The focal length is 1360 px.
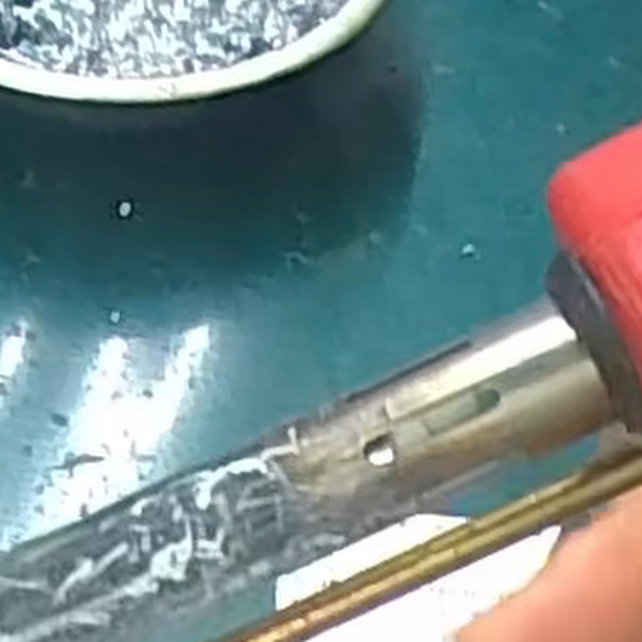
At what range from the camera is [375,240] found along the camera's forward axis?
29.9 centimetres

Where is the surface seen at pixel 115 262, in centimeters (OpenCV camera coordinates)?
(-4.4, -1.2, 28.9)

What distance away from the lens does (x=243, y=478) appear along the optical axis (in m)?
0.121

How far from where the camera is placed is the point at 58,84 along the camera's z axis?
0.868 feet

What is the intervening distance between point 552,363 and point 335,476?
2.2 centimetres

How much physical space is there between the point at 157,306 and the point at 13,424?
3.9cm

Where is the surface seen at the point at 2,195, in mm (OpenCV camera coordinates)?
(-70, -28, 296)

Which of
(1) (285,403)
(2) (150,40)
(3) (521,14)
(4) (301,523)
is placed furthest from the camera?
(3) (521,14)

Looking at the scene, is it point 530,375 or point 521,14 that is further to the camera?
point 521,14

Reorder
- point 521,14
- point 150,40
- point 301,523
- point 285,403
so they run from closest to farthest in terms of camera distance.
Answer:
point 301,523
point 285,403
point 150,40
point 521,14

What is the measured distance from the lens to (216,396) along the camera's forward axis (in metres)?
0.270

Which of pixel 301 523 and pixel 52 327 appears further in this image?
pixel 52 327

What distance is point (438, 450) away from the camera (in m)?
0.121

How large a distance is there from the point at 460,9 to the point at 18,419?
0.164m

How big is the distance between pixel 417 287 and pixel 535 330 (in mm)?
170

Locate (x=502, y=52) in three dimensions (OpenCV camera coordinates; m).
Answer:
(0.046, -0.068, 0.342)

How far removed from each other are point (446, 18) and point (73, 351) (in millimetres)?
140

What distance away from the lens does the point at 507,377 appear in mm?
122

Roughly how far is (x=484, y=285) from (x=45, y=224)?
9.6cm

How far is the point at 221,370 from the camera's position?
0.273m

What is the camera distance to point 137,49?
12.19 inches

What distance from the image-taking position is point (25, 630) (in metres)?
0.122
